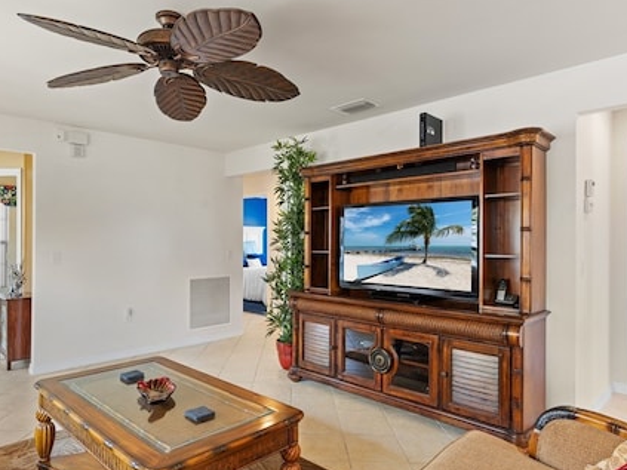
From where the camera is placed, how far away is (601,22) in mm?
2417

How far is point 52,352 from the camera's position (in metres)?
4.09

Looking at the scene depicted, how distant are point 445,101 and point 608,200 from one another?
5.34 ft

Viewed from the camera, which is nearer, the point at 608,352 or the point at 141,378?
the point at 141,378

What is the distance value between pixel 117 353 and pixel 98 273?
904 millimetres

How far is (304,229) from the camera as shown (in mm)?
4225

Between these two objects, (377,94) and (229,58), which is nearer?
(229,58)

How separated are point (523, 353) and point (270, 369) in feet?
7.85

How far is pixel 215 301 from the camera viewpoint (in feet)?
18.2

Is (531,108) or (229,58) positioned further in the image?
(531,108)

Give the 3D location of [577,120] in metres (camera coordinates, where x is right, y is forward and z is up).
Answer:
(1.74, 3.06, 0.76)

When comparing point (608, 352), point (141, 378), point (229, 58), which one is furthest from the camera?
point (608, 352)

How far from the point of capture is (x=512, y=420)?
9.26ft

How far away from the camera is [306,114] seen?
13.0ft

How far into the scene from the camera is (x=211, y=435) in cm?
174

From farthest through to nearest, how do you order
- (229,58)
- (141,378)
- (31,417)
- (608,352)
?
(608,352) → (31,417) → (141,378) → (229,58)

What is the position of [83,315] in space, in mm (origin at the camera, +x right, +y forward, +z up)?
(-2391, 4330, -830)

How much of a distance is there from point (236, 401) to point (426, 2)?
214 cm

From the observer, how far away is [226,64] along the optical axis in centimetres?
200

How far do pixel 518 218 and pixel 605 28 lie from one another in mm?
1223

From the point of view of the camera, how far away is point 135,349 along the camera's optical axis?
4.74m

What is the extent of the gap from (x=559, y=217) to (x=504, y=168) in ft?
1.61

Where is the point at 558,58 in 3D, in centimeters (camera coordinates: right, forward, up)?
(152, 287, 111)
